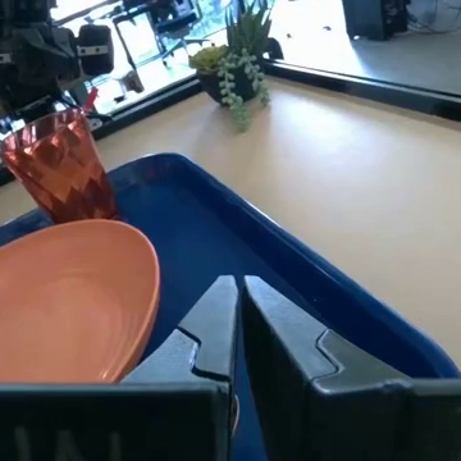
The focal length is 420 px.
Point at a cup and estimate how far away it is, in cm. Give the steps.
Pixel: (48, 153)
Edge pixels: (26, 187), (98, 160)
Size in pixels = √((98 - 26)² + (187 - 160)²) = 77 px
Real size ≈ 7.8 cm
Depth = focal length × real size / size in pixels = 420 × 7.8 / 77 = 42.5 cm
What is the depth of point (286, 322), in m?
0.078
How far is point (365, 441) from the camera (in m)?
0.045
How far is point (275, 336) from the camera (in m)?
0.074
